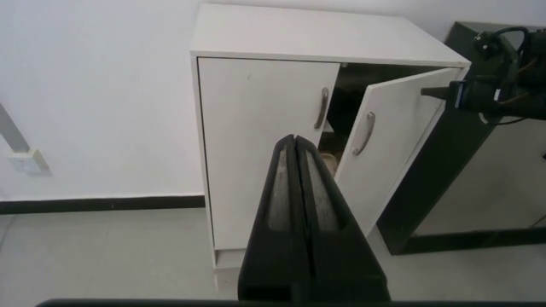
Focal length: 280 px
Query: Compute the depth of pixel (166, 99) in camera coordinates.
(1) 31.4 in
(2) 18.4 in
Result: (1) 31.4 in
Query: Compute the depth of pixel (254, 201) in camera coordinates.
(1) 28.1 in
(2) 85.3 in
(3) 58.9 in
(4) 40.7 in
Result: (1) 28.1 in
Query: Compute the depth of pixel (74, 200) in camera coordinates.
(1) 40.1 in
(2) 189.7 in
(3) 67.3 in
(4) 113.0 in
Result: (1) 40.1 in
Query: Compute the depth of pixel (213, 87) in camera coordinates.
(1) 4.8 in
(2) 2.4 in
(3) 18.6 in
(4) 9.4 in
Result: (3) 18.6 in
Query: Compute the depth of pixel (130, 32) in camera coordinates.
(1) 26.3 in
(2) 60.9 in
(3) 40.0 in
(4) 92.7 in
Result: (1) 26.3 in
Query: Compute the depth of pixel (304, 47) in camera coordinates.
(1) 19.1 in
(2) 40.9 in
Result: (1) 19.1 in
